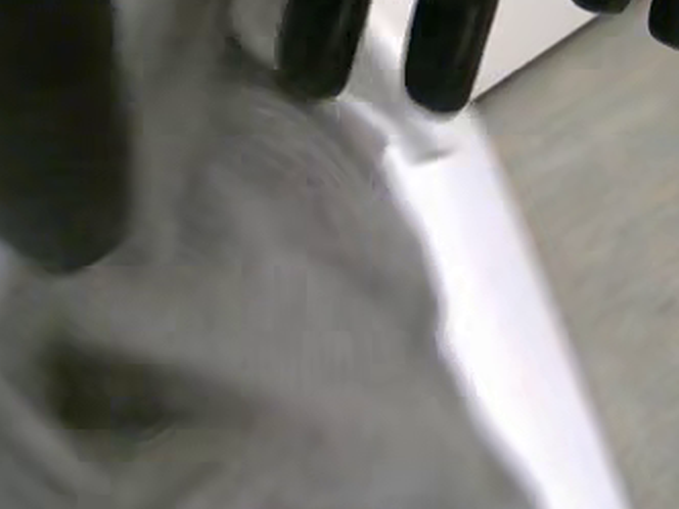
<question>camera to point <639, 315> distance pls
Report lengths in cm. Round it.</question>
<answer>The depth is 72 cm.</answer>
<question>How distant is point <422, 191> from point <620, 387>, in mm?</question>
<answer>The distance is about 259 mm.</answer>
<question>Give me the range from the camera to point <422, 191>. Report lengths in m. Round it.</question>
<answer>That's 0.63 m.</answer>
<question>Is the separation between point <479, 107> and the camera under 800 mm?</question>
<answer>no</answer>
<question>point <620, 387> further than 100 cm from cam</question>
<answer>no</answer>
